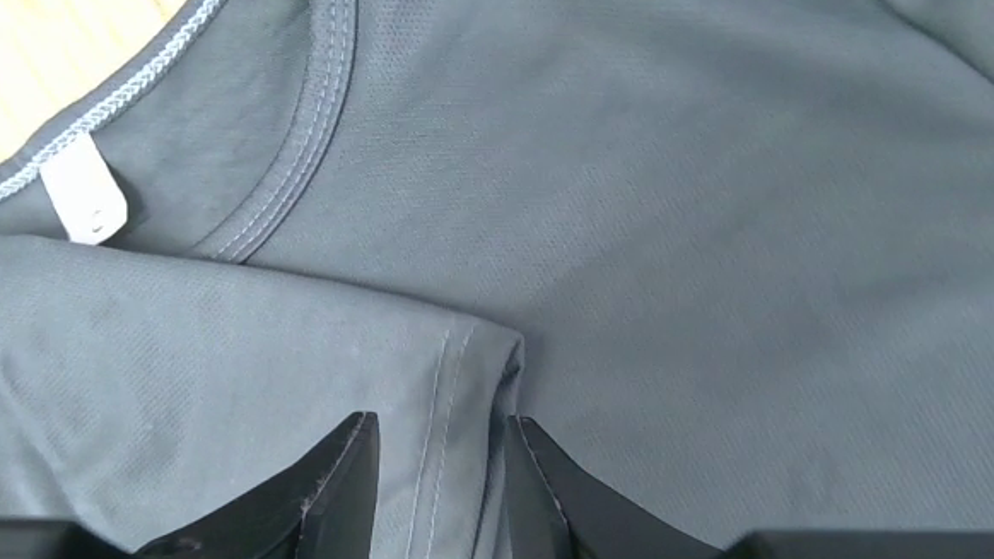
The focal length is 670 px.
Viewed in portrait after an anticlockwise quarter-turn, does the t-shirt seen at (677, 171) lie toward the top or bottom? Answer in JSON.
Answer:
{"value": "top"}
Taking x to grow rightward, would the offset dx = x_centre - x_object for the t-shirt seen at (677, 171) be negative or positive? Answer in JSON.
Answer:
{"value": "negative"}
